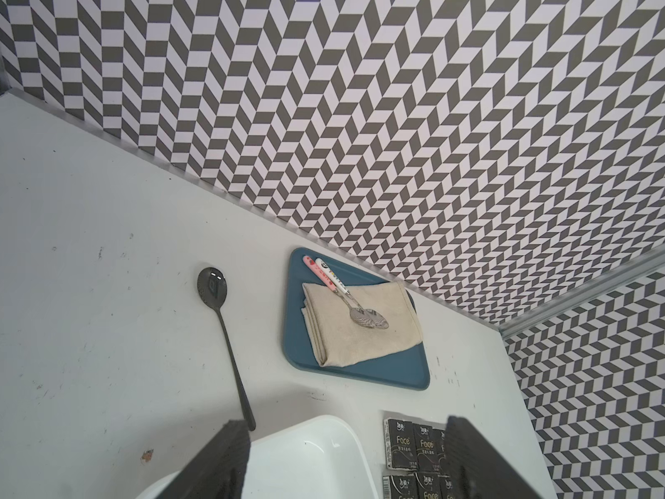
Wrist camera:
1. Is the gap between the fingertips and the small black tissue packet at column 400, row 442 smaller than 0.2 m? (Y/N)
N
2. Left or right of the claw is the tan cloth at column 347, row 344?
right
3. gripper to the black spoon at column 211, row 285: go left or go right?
left
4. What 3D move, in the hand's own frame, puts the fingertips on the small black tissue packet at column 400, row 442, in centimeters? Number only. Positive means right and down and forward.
[11.0, 34.0, 20.5]
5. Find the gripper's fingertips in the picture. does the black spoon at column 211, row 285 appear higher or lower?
higher
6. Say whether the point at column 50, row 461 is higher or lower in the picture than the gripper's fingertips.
lower
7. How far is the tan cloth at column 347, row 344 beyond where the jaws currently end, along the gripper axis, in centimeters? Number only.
29.7
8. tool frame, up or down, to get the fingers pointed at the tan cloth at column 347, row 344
down
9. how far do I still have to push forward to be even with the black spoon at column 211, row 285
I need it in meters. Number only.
0.282
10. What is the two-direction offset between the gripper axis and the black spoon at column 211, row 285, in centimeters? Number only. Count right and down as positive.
[-16.7, 12.2]
